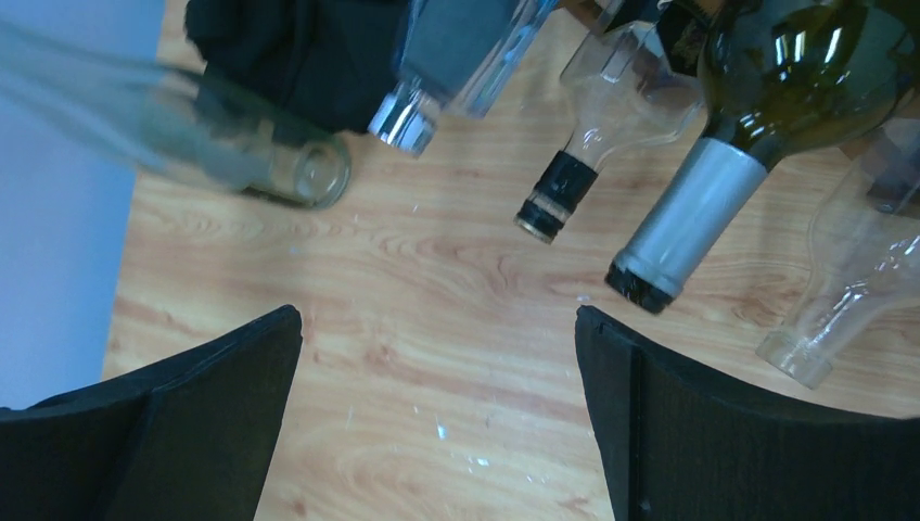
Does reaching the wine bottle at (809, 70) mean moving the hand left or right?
Going by the photo, right.
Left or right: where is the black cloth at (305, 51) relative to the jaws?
Left!
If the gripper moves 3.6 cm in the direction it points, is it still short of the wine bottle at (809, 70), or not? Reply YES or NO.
YES.
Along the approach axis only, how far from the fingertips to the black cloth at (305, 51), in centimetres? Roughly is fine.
About 33 cm, forward only.
